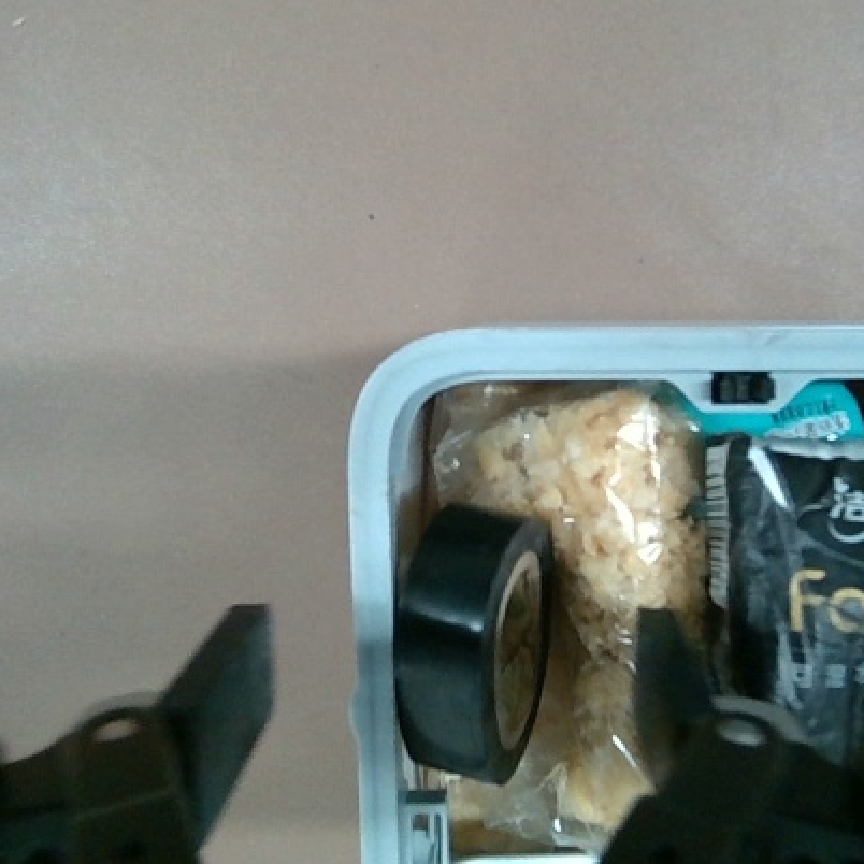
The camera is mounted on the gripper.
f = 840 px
The dark tape roll at (476, 592), length end to end?
approx. 51 millimeters
